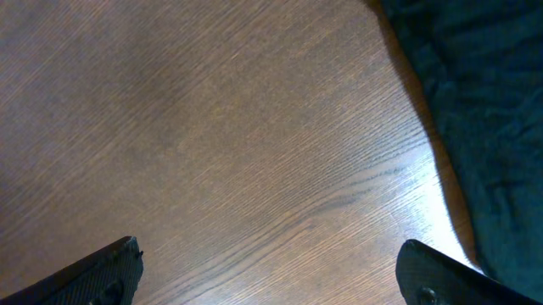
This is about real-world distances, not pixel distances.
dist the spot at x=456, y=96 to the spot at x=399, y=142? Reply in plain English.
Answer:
57mm
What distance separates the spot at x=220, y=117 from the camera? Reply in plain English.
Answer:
Maybe 256mm.
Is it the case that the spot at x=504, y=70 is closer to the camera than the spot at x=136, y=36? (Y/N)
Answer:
Y
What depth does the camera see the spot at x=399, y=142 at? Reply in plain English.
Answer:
245mm from the camera.
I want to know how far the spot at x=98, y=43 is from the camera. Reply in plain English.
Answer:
Estimated at 255mm.
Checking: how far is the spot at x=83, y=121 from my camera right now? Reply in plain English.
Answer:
269mm or so.
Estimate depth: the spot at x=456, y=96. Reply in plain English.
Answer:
217mm from the camera.
